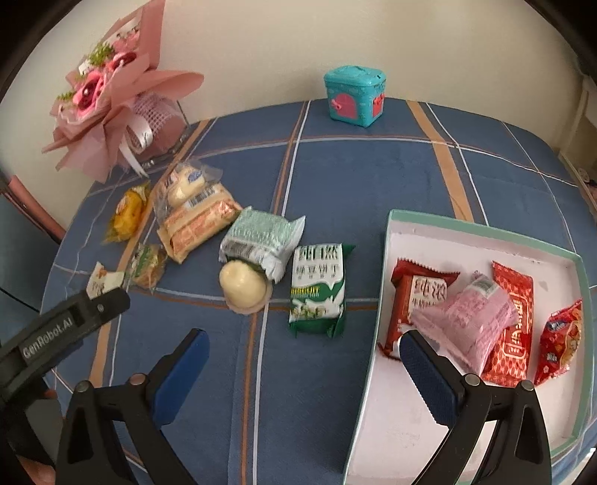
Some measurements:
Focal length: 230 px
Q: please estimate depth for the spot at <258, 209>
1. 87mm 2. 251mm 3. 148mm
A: 2. 251mm
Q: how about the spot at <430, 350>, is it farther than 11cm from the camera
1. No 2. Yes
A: 1. No
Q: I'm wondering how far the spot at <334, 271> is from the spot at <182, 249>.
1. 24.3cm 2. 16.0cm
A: 2. 16.0cm
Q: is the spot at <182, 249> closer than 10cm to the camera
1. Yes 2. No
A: 2. No
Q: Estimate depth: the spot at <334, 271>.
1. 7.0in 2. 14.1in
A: 1. 7.0in
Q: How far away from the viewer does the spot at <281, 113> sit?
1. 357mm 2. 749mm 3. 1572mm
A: 1. 357mm
